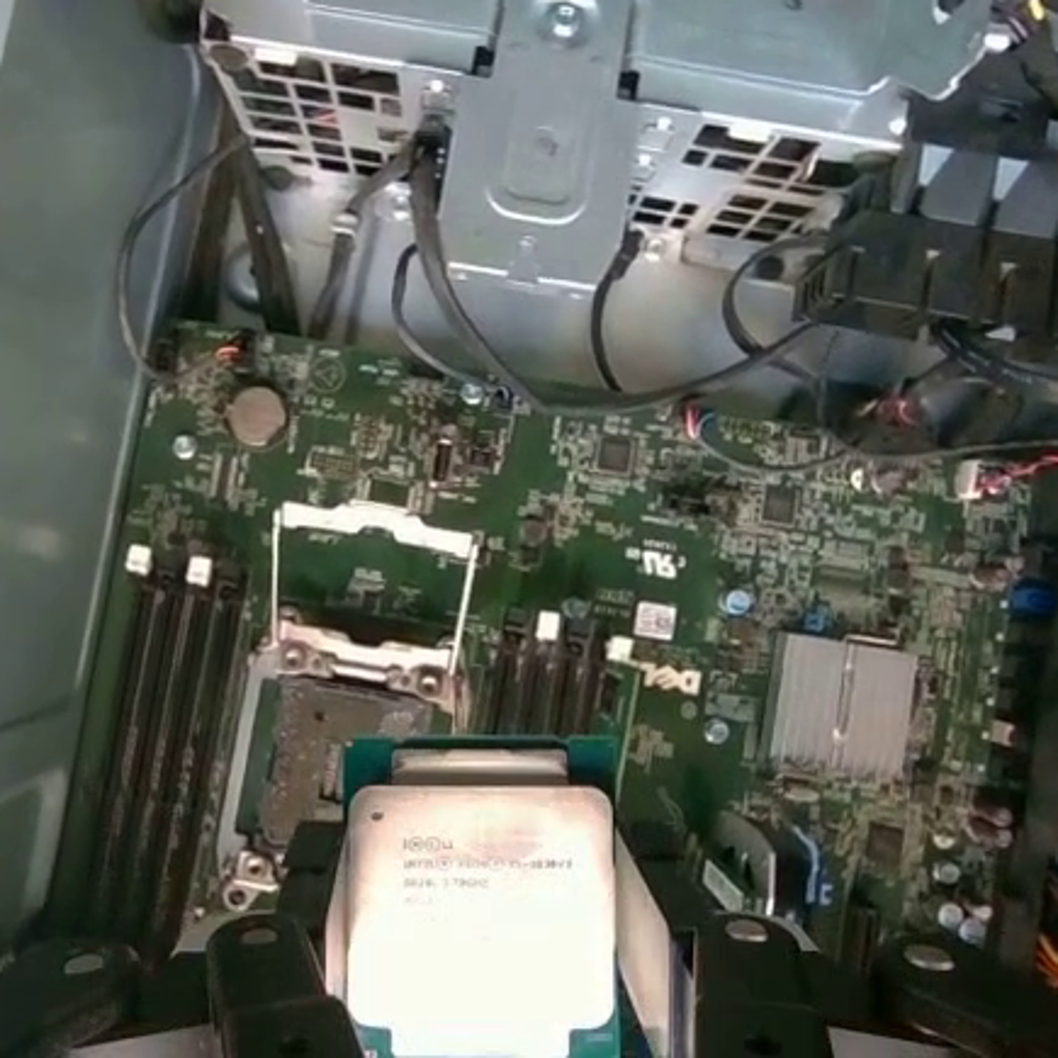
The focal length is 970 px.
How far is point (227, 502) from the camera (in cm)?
33.2
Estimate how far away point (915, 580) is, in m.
0.33
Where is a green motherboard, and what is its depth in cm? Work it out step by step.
Pixel: (798, 631)
Endpoints: (102, 622), (990, 707)
Size in the image = sqrt((990 - 102)^2 + (707 - 622)^2) = 892 px
True size ≈ 30.2 cm
Depth = focal length * true size / size in the image = 970 * 30.2 / 892 = 32.8 cm
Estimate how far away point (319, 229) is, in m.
0.36
